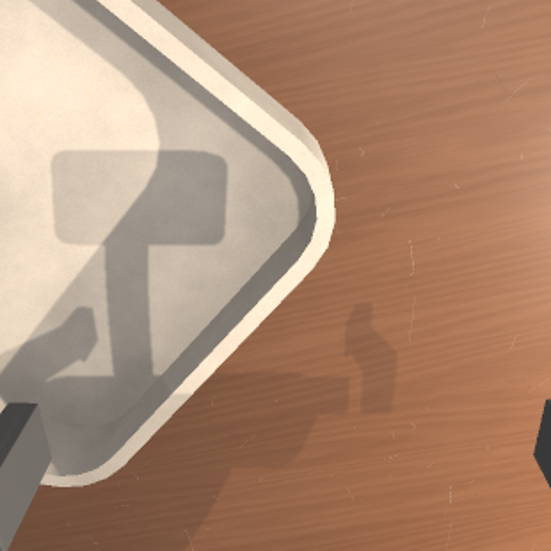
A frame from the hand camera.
Q1. The tray located at x=25, y=173 is less than 100 mm from camera, true?
1: Yes
2: No
A1. 2

Q2. Who is nearer to the camera, pixel x=38, y=356 or pixel x=233, y=52?
1: pixel x=233, y=52
2: pixel x=38, y=356
A2. 1

Q3. Can you tell how far pixel x=279, y=390 is from the camera?
1: 296 mm
2: 522 mm
3: 168 mm
A3. 1

Q4. what depth is pixel x=157, y=102 at
1: 223 mm
2: 62 mm
3: 117 mm
4: 426 mm
A4. 1

Q5. what depth is pixel x=530, y=93 at
1: 405 mm
2: 221 mm
3: 121 mm
A5. 2

Q6. In this picture, how far from the camera is pixel x=459, y=205?
1: 371 mm
2: 245 mm
A6. 2

